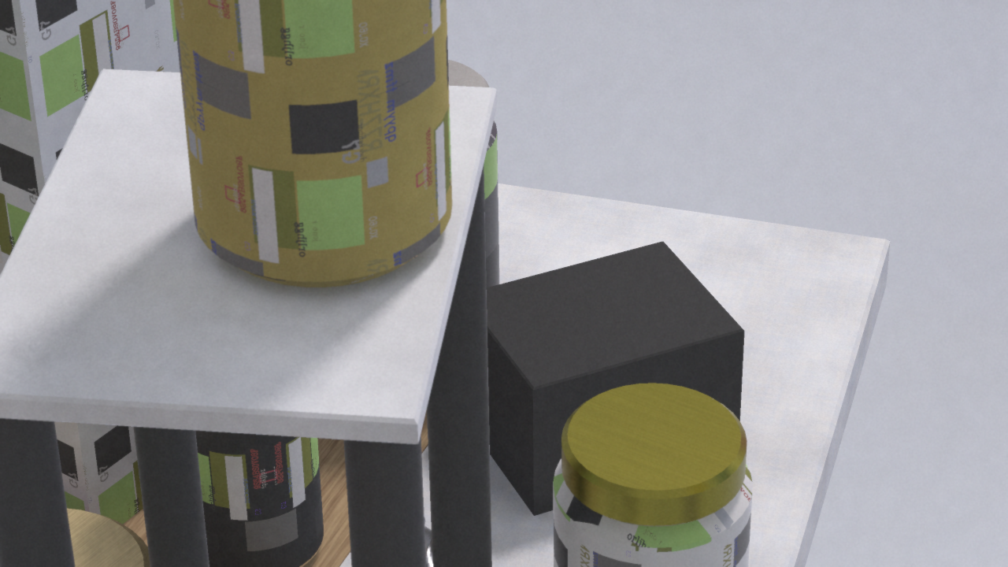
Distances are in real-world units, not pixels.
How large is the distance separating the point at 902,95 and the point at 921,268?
1.206 ft

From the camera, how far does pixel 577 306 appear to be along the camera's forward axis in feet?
3.343

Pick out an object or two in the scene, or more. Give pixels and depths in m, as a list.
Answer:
- jar [652, 482]: 0.811 m

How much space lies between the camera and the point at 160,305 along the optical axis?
67.3cm

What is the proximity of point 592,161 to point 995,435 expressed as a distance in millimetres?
641

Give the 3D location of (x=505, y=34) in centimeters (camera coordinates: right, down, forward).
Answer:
(0.1, -31.1, 317.2)

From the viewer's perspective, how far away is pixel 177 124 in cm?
75.0

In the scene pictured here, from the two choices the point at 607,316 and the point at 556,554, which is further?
the point at 607,316

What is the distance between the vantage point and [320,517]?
0.986 meters

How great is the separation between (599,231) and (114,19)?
339 mm

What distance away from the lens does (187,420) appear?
2.097 feet

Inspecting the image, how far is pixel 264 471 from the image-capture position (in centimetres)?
94.5

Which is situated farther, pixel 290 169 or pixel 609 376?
pixel 609 376

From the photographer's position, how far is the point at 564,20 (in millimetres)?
3199

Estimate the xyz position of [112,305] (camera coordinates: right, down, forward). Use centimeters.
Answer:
(-10.4, 0.6, 67.4)

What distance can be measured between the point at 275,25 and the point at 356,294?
0.084 meters

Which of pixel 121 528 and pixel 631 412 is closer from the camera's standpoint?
pixel 631 412

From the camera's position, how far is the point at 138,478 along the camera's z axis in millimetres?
1006
